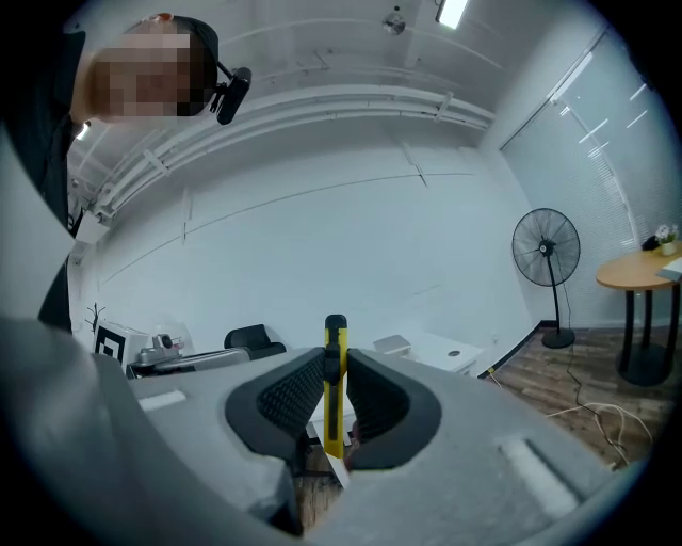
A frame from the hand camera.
The point at 204,318 has a depth from the camera of forty-three inches.
The estimated depth of the point at 210,291 from the camera is forty-five inches.
When the point at 259,260 and the point at 335,133 are compared by distance to the camera, the closer is the point at 259,260.
Measured point to point, the point at 411,262 and the point at 335,133 are sixty-three inches apart.
Going straight from the point at 259,260 to the point at 210,291 covers twenty inches.
The point at 327,303 has a depth from the camera of forty-six inches.
The vector from the point at 469,187 to the point at 204,318 has a length of one hundred sixteen inches.
